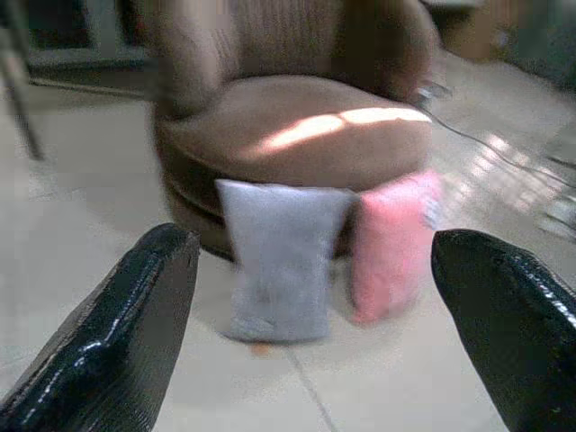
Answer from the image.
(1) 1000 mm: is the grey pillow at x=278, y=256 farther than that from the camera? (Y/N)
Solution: N
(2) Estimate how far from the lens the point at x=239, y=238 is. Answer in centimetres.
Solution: 75.0 cm
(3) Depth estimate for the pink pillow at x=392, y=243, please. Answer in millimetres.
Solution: 834 mm
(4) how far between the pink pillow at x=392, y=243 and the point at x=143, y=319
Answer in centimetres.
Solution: 81.6 cm
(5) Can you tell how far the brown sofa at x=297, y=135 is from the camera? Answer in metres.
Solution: 0.833 m
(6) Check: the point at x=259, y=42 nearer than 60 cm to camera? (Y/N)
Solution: N
